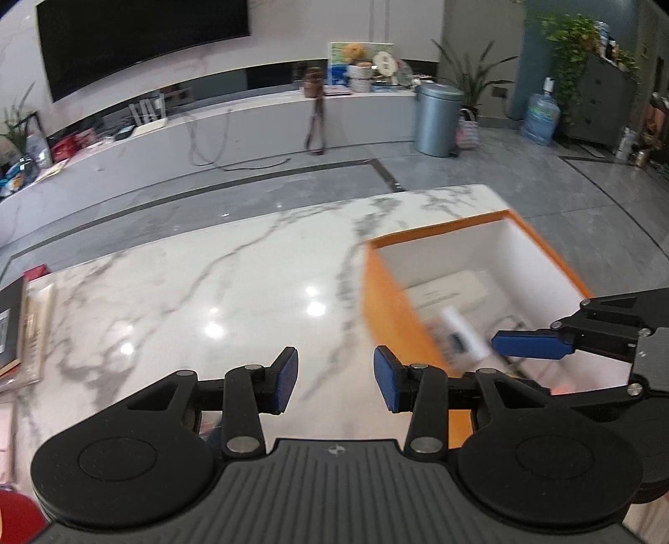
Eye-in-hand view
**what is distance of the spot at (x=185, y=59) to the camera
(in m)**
1.210 metres.

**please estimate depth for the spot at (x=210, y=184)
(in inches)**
Looks like 55.3 inches.

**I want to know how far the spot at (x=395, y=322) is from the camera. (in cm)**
Estimated at 29.0 centimetres.

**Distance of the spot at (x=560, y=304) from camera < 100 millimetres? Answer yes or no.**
No.

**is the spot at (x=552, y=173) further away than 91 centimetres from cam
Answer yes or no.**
Yes.

